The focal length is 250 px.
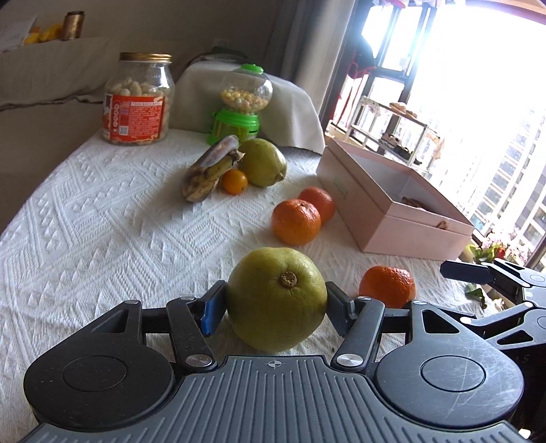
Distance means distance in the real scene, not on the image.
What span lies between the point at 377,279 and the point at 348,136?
9.509ft

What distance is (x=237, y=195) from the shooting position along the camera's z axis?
0.298 m

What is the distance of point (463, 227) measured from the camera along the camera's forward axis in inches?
11.31

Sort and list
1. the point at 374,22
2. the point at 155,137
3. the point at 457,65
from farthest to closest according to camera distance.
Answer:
the point at 374,22
the point at 457,65
the point at 155,137

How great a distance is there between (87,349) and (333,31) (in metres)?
0.754

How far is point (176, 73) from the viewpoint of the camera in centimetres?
83.1

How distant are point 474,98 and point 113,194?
2776 mm

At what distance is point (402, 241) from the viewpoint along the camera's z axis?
0.277 meters

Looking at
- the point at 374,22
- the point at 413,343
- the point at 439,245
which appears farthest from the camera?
the point at 374,22

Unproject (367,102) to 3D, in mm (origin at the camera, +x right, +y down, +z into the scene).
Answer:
(970, -1270, 2292)

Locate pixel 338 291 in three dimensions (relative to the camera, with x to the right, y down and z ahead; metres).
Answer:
(0.033, 0.033, 0.123)

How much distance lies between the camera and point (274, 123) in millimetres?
435

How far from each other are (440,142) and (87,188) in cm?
232.8

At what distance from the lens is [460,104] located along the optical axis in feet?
5.873

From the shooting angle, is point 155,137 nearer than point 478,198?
Yes

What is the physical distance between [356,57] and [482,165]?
1.535 m

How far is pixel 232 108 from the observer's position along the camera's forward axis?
38.1 centimetres

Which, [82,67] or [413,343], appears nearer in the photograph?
[413,343]

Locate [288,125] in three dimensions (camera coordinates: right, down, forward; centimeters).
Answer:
(2.8, -17.8, 43.1)

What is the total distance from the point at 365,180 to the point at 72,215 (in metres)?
0.318

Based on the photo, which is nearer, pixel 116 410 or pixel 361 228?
pixel 116 410

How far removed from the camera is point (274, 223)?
0.239 metres

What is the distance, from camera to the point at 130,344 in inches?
2.38
